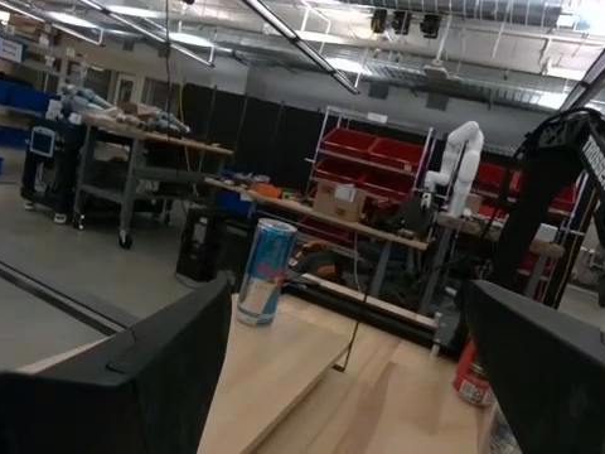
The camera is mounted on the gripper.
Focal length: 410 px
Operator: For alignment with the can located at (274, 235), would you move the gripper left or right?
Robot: left
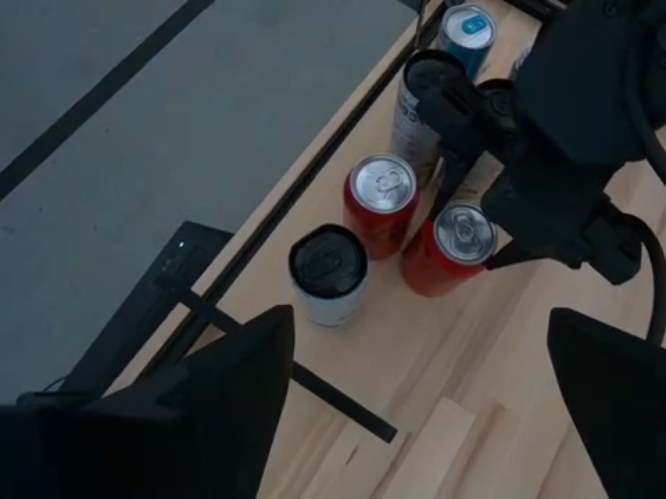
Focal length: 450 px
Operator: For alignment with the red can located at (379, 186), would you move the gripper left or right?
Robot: left
